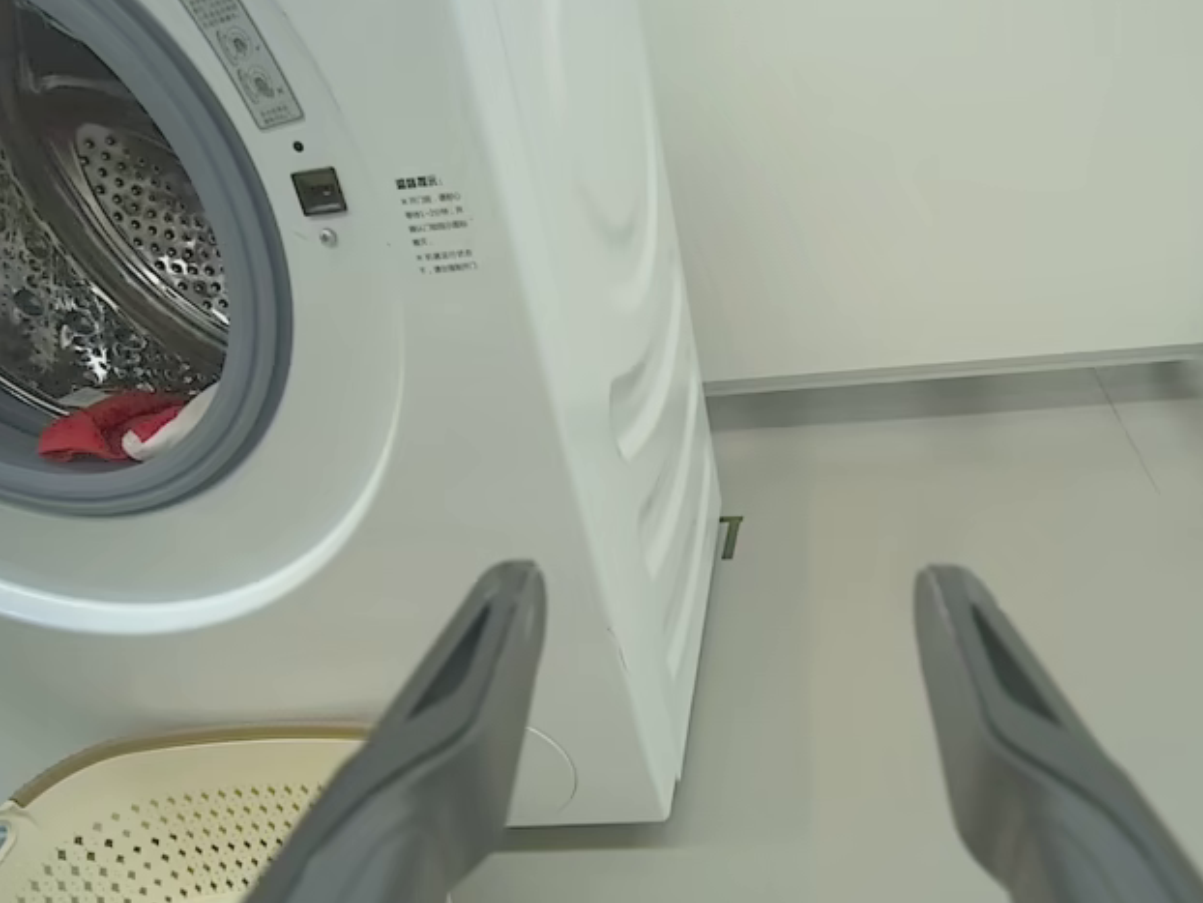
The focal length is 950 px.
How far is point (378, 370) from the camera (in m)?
0.486
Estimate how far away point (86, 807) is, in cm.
61.4
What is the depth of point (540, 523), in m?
0.510
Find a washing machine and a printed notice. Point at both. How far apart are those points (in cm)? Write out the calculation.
Washing machine: at (155, 86), depth ~ 41.9 cm
Printed notice: at (430, 202), depth ~ 42.7 cm
Gap across the image ~ 13.3 cm
Depth gap = 42.7 - 41.9 = 0.8 cm
Distance = sqrt(gap across the image**2 + depth gap**2) = sqrt(13.3**2 + 0.8**2) = 13.3 cm
